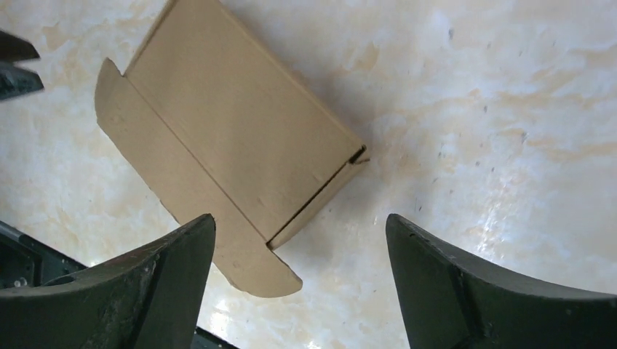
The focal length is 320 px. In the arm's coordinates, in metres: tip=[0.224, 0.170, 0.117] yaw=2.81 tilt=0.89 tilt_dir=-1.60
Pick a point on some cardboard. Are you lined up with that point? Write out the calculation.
Cardboard: pixel (243, 153)
Going straight down, the gripper lands at: (348, 198)
Gap right in the picture ~ -0.061 m
Gap up in the picture ~ 0.034 m
Picture right, in the arm's axes = (cos(yaw), sin(yaw)) = (cos(2.81), sin(2.81)) = (-0.946, 0.326)
Picture up, in the arm's axes = (-sin(yaw), cos(yaw)) = (-0.326, -0.946)
Move = gap right * picture right + gap up * picture up = -0.061 * (-0.946, 0.326) + 0.034 * (-0.326, -0.946) = (0.047, -0.052) m
Target = tip + move = (0.224, 0.170) + (0.047, -0.052) = (0.271, 0.118) m
Distance to move = sqrt(0.047**2 + (-0.052)**2) = 0.070 m
Lined up (within 0.02 m)? 0.070 >= 0.02, so no
